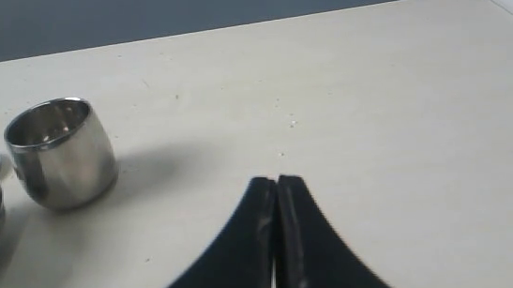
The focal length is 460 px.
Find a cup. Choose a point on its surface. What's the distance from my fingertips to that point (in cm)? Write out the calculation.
Where the fingertips would meet: at (278, 208), depth ~ 12.0 cm
Cup: at (57, 140), depth ~ 35.2 cm
Forward = object depth - fingertip depth = 35.2 - 12.0 = 23.2 cm
Right of the fingertips ~ -16.8 cm
Down from the fingertips ~ 0.9 cm
Straight-line distance = sqrt(forward**2 + right**2 + down**2) = sqrt(23.2**2 + (-16.8)**2 + 0.9**2) = 28.7 cm
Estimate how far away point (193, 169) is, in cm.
41.7
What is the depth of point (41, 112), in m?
0.396
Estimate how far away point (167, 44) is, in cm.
65.5
